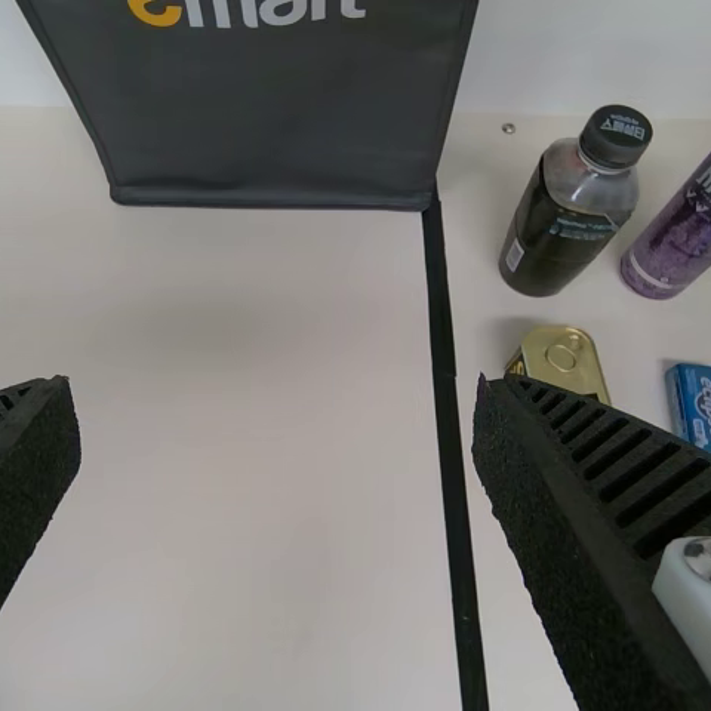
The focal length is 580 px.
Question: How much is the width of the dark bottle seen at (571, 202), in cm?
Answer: That'd be about 7.1 cm.

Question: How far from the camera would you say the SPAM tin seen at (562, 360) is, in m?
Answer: It's 0.430 m away.

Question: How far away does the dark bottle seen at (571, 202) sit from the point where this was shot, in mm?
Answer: Depth: 399 mm.

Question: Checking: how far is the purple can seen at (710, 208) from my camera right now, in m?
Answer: That's 0.404 m.

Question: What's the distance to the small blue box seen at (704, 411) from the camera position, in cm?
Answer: The depth is 44.2 cm.

